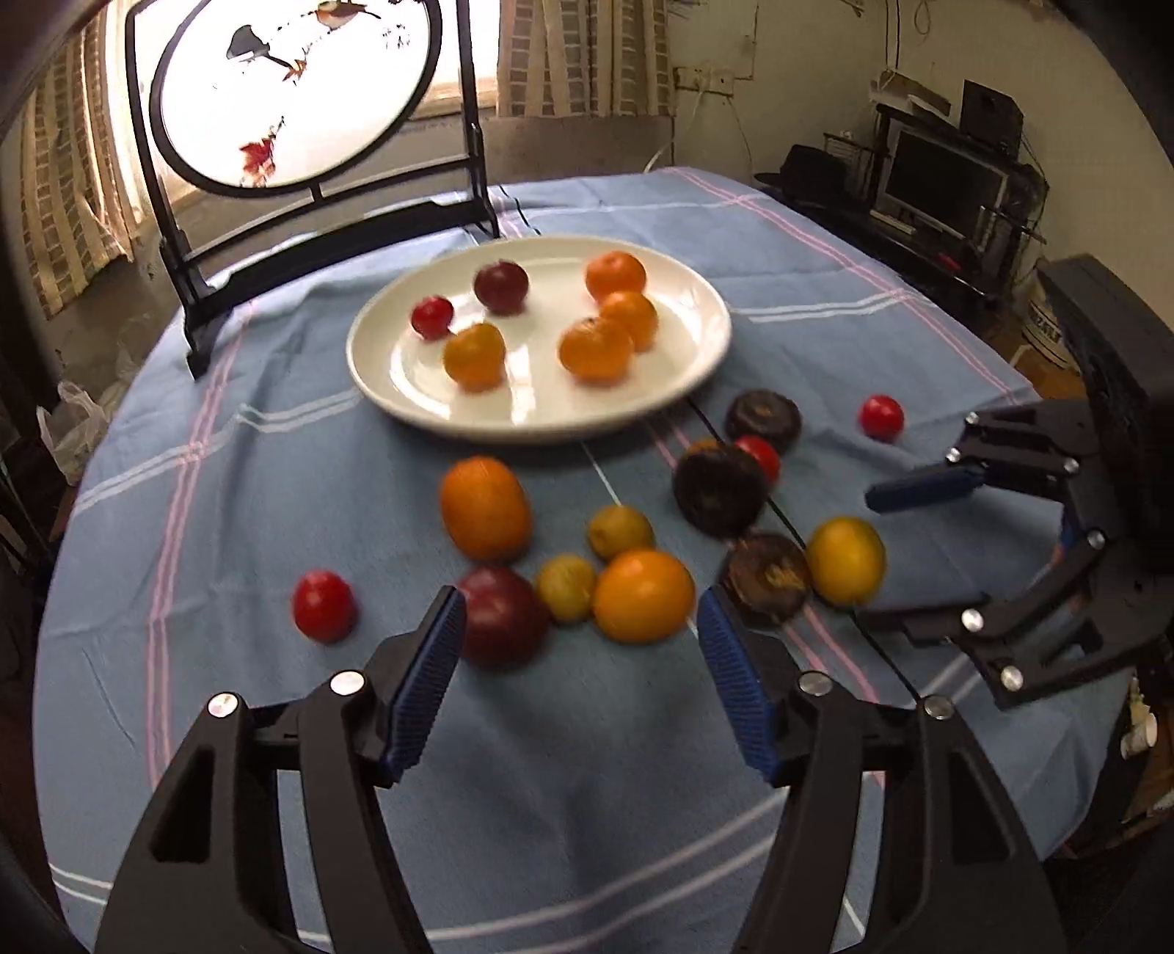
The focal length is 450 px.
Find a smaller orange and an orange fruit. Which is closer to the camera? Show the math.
Smaller orange: at (596, 349), depth ≈ 23.8 cm
Orange fruit: at (483, 498), depth ≈ 17.7 cm
Compare the depths: 17.7 < 23.8
Closer to the camera: orange fruit
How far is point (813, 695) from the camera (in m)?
0.07
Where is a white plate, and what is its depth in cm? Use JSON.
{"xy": [540, 405], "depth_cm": 25.5}
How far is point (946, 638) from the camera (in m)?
0.11
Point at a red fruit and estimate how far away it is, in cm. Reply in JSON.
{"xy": [323, 607], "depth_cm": 15.9}
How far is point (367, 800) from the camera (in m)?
0.05
